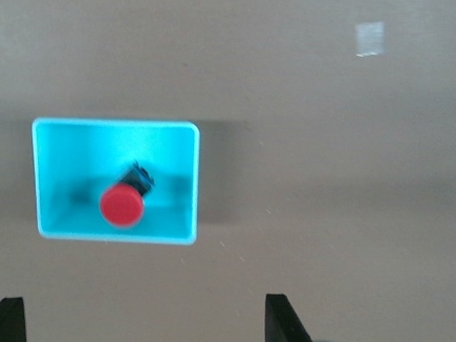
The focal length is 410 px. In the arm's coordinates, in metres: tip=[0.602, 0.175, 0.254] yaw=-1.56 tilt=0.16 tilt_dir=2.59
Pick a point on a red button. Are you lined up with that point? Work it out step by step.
Red button: pixel (122, 205)
Spot straight below the gripper: (183, 156)
Gap right in the image ≈ -0.049 m
Gap up in the image ≈ -0.023 m
Image right, in the arm's axes = (cos(yaw), sin(yaw)) = (cos(-1.56), sin(-1.56)) = (0.011, -1.000)
Image up, in the arm's axes = (-sin(yaw), cos(yaw)) = (1.000, 0.011)
Move = gap right × image right + gap up × image up = -0.049 × (0.011, -1.000) + (-0.023) × (1.000, 0.011) = (-0.024, 0.049) m
Goal = tip + move = (0.602, 0.175) + (-0.024, 0.049) = (0.578, 0.224) m
Length of the move = √((-0.024)² + 0.049²) = 0.055 m
Lined up (within 0.02 m)? 0.055 ≥ 0.02, so no
